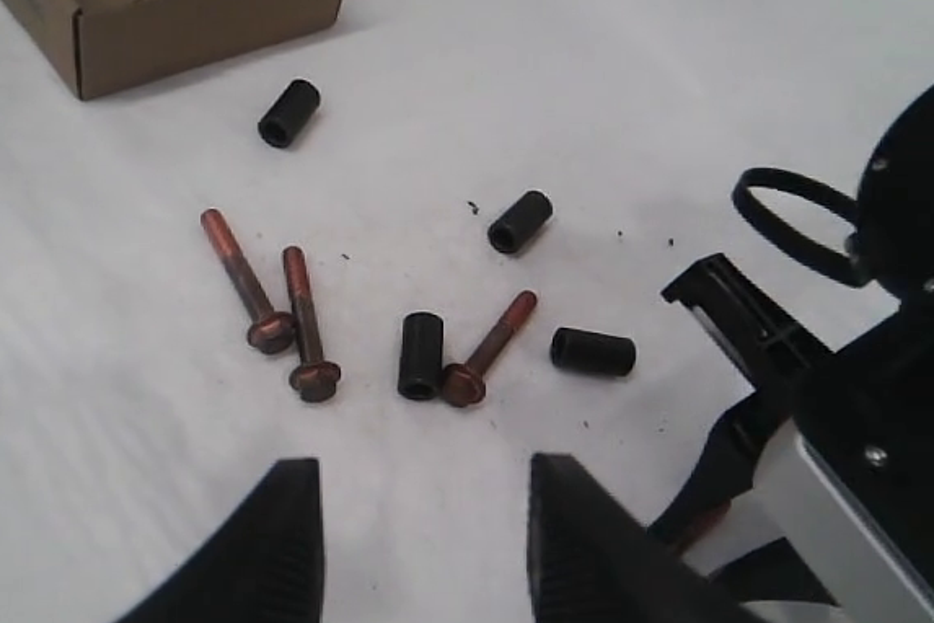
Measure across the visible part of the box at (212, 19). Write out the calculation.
Physical span ≈ 15.6 cm
Edges: (17, 19), (334, 19)
Span in pixels = 334 − 17 = 317 px
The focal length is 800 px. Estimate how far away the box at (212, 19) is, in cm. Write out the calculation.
Distance = focal length × physical span ÷ span in pixels = 800 × 15.6 ÷ 317 = 39.4 cm
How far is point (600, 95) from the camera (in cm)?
48.5
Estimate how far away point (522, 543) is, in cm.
30.6
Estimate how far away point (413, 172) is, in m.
0.404
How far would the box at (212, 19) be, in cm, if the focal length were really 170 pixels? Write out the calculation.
Distance = focal length × physical span ÷ span in pixels = 170 × 15.6 ÷ 317 = 8.4 cm
